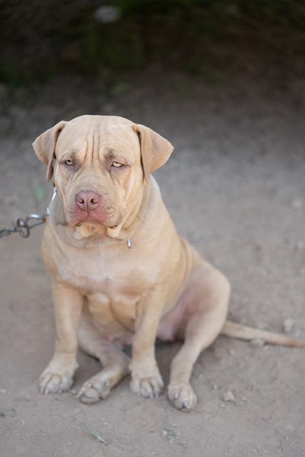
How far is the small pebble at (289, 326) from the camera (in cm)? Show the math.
Opposite edges: (288, 317), (288, 333)
True span ≈ 12.4 cm
Span in the image = 333 − 317 = 16 px
Focal length ≈ 610 px
Depth = focal length × true span ÷ span in the image = 610 × 12.4 ÷ 16 = 472.8 cm
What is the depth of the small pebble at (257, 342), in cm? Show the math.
Opposite edges: (250, 341), (264, 343)
True span ≈ 10.9 cm
Span in the image = √((264 − 250)² + (343 − 341)²) = 14 px
Depth = focal length × true span ÷ span in the image = 610 × 10.9 ÷ 14 = 474.9 cm
